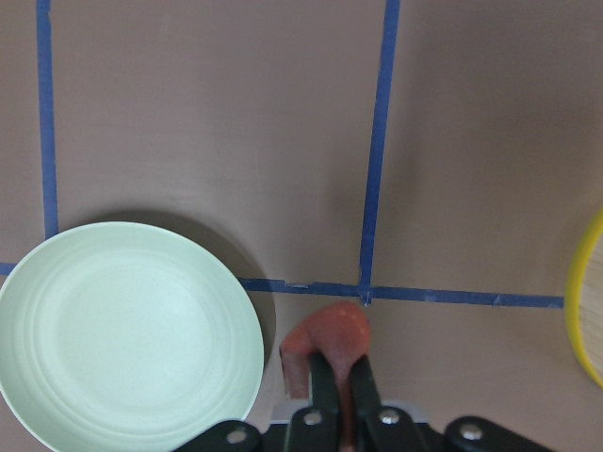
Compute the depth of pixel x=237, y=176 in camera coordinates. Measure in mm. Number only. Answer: 326
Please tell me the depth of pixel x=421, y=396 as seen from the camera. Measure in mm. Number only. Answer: 363
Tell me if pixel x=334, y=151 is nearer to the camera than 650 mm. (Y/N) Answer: Y.
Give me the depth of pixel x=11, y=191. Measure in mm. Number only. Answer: 325
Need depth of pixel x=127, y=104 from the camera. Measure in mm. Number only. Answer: 315
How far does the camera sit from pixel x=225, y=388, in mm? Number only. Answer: 346
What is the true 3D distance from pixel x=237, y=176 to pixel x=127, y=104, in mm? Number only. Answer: 94
